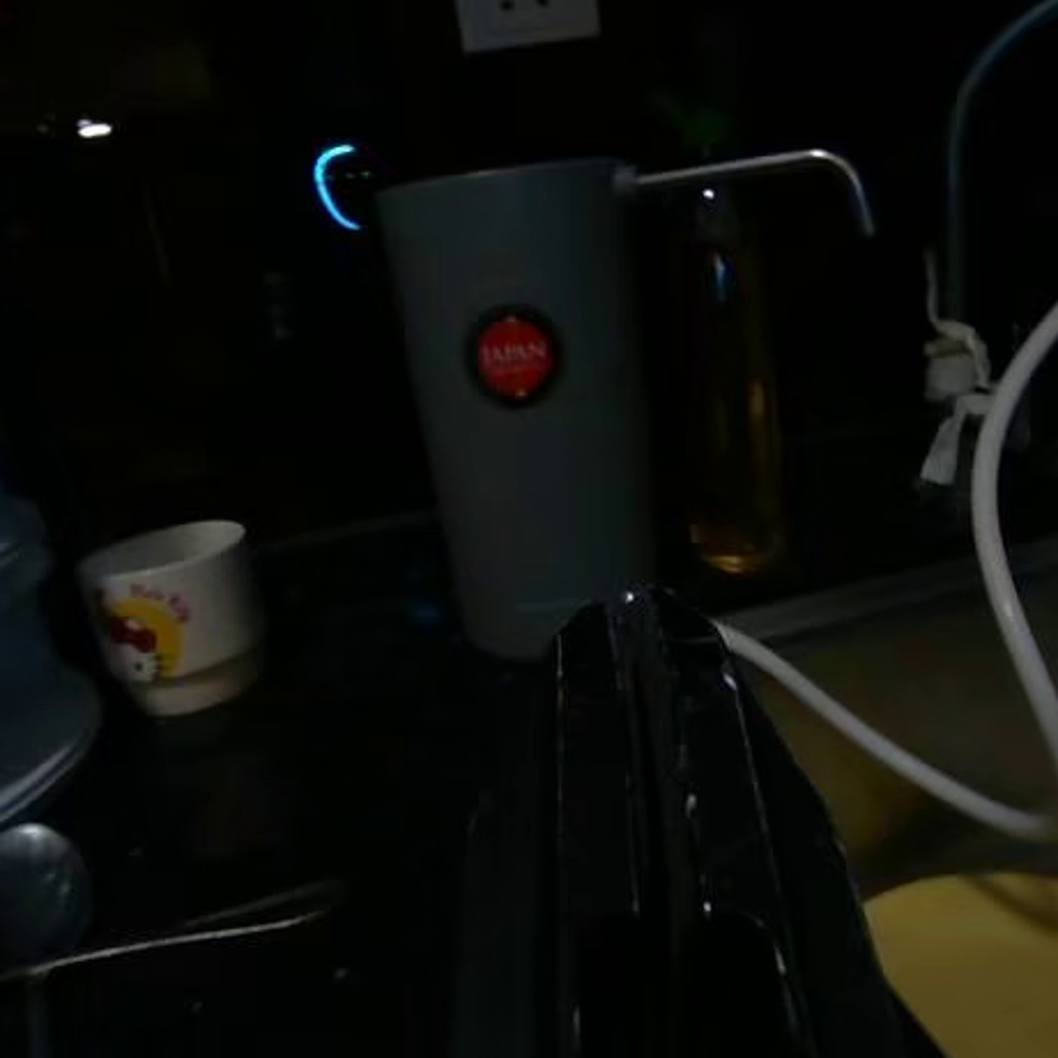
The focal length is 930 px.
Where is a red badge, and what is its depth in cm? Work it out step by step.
Location: (518, 392)
Endpoints: (517, 311), (517, 403)
Size in pixels = 403 - 311 = 92 px
Real size ≈ 4.2 cm
Distance from the camera = focal length * real size / size in pixels = 930 * 4.2 / 92 = 42.5 cm
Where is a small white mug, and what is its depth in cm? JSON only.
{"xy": [175, 608], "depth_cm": 44.7}
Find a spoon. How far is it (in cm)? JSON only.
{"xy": [35, 895], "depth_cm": 33.4}
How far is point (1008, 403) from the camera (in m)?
0.441
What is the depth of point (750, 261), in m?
0.506
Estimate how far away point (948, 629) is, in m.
0.535
